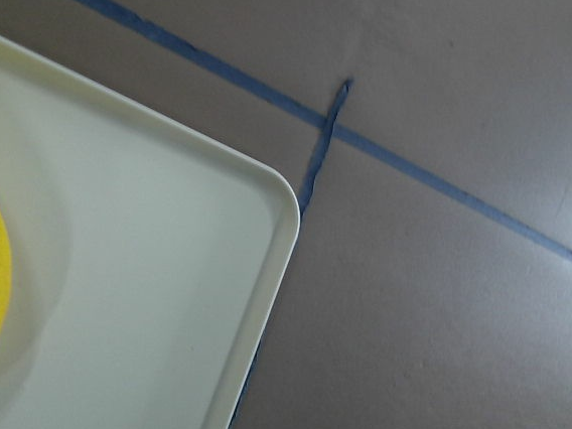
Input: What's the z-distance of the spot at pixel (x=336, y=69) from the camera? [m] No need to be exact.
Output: 0.32 metres.
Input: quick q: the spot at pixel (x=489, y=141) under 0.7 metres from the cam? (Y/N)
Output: Y.
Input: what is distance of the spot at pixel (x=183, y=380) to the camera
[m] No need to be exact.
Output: 0.27 metres.
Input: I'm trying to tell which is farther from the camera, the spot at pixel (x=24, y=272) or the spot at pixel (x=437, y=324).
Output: The spot at pixel (x=437, y=324).
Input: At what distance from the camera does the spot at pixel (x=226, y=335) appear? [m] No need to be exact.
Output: 0.28 metres.
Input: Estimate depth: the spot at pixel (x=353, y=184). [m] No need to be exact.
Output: 0.33 metres.
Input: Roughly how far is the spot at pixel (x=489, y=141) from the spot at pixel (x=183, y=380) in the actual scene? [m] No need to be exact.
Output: 0.30 metres.
